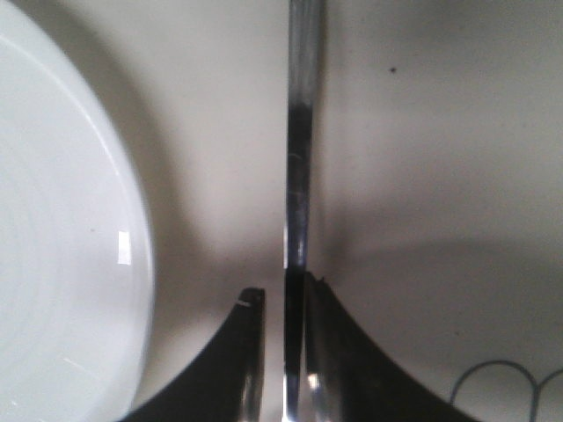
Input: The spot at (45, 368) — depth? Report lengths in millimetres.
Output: The depth is 146 mm.
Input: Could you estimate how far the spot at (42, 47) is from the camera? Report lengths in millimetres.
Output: Roughly 122 mm from the viewpoint.
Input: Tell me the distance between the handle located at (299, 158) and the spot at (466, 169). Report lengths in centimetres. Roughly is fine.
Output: ~5 cm
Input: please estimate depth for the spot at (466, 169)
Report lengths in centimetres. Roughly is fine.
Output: It's 13 cm away.
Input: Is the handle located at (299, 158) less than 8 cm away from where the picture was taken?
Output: Nope
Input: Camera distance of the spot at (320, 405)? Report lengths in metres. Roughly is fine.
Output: It's roughly 0.10 m from the lens.
